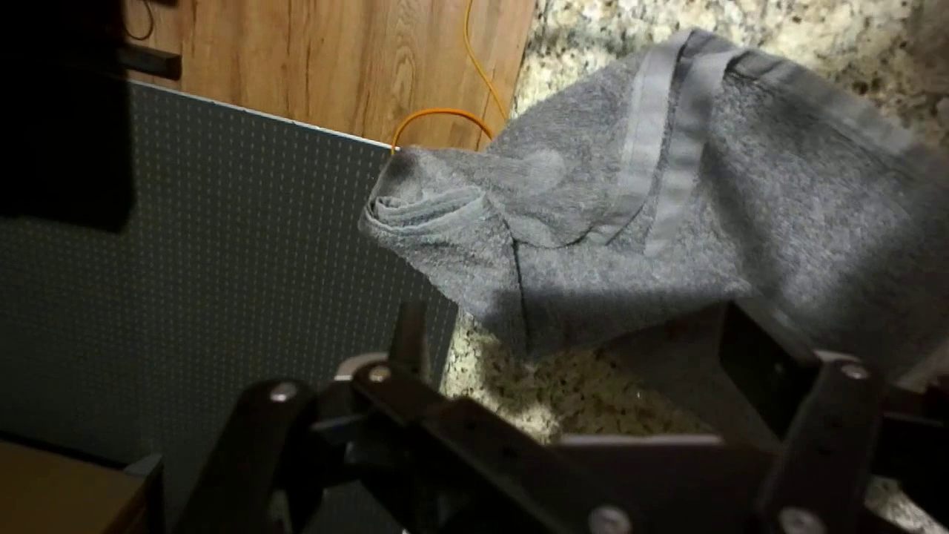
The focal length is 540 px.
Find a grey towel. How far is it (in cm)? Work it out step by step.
Position in the image: (703, 182)
Edges: (652, 324), (665, 43)
Span in the image = √((665 - 652)² + (324 - 43)²) = 281 px
Actual span ≈ 16.5 cm
Depth = focal length · actual span / span in the image = 540 · 16.5 / 281 = 31.7 cm
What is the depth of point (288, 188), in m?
1.28
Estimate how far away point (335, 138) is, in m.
1.22
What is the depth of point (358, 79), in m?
1.22
